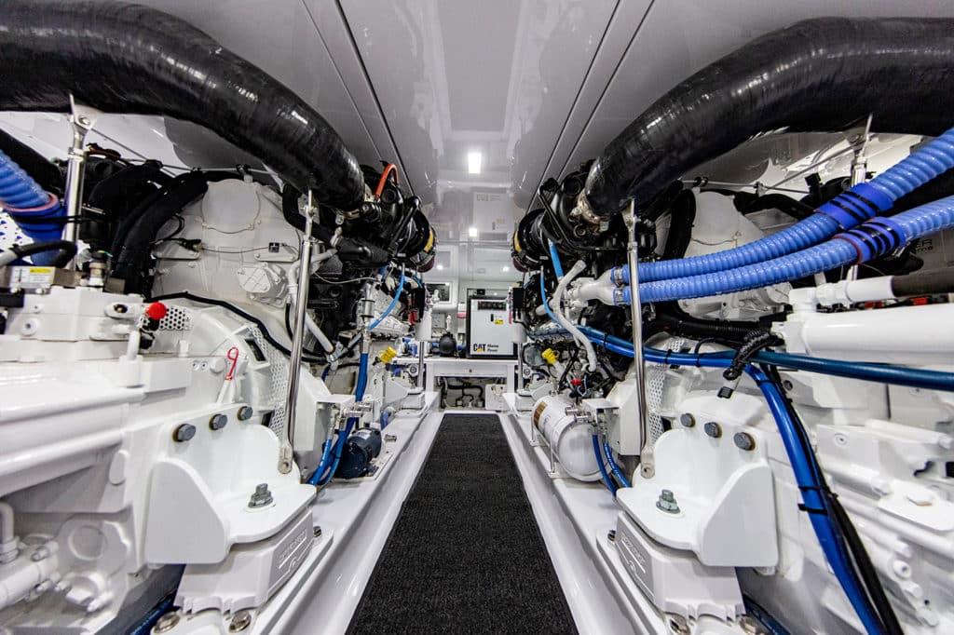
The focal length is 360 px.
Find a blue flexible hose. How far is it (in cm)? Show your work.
Location: (343, 435)
Opposite edges: (319, 485), (367, 354)
Apparent span = √((367 - 319)² + (485 - 354)²) = 140 px
Real span ≈ 57.3 cm
Depth = focal length × real span / apparent span = 360 × 57.3 / 140 = 147.3 cm
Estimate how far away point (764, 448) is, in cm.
91.4
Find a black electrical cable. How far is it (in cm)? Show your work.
Location: (841, 520)
Opposite edges: (767, 364), (895, 633)
Apparent span = √((895 - 767)² + (633 - 364)²) = 298 px
Real span ≈ 59.6 cm
Depth = focal length × real span / apparent span = 360 × 59.6 / 298 = 72.0 cm
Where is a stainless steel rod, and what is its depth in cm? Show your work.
Location: (298, 334)
Opposite edges: (284, 472), (311, 192)
Apparent span = √((311 - 284)² + (472 - 192)²) = 281 px
Real span ≈ 94.2 cm
Depth = focal length × real span / apparent span = 360 × 94.2 / 281 = 120.7 cm
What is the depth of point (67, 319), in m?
0.833
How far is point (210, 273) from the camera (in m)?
1.495
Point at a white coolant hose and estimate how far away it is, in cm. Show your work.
Location: (566, 320)
Opposite edges: (564, 276), (591, 371)
Apparent span = √((591 - 564)² + (371 - 276)²) = 99 px
Real span ≈ 46.8 cm
Depth = focal length × real span / apparent span = 360 × 46.8 / 99 = 170.2 cm
